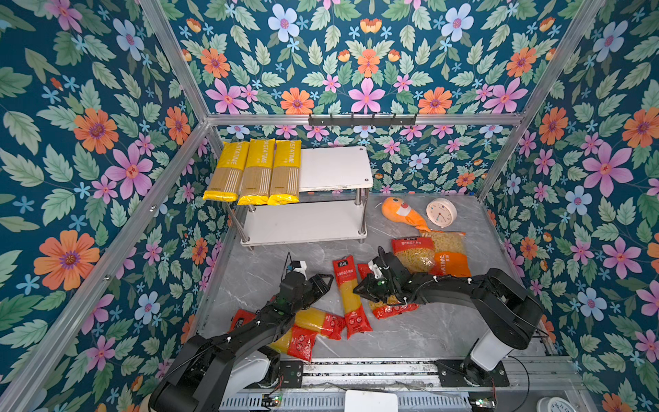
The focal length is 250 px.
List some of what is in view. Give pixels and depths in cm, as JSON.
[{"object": "pink round alarm clock", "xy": [441, 212], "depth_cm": 106.4}, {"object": "black hook rail", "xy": [409, 122], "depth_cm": 93.6}, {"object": "orange fish plush toy", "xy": [393, 208], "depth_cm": 106.4}]
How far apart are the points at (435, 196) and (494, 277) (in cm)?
79.8
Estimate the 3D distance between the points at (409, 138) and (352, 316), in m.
0.724
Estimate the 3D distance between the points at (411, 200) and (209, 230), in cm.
90.3
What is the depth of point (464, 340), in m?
0.826
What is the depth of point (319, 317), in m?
0.844
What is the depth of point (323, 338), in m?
0.819
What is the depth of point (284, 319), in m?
0.645
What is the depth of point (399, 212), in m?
1.052
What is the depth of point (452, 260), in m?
0.963
